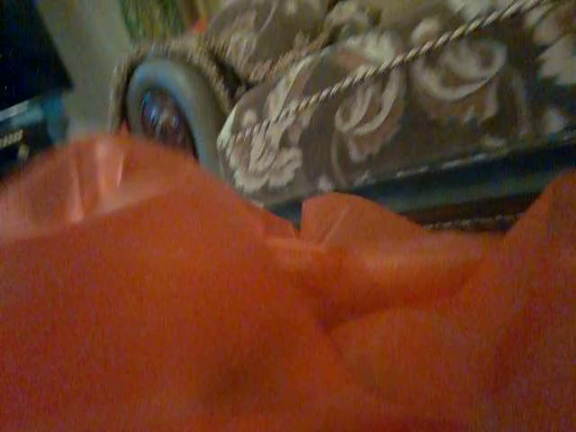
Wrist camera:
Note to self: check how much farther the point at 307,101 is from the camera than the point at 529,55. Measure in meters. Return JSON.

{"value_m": 0.159}

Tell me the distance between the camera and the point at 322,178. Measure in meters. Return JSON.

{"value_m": 0.640}

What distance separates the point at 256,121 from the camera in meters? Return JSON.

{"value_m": 0.669}

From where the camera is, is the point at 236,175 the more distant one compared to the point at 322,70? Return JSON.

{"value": true}

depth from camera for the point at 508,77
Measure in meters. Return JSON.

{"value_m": 0.467}

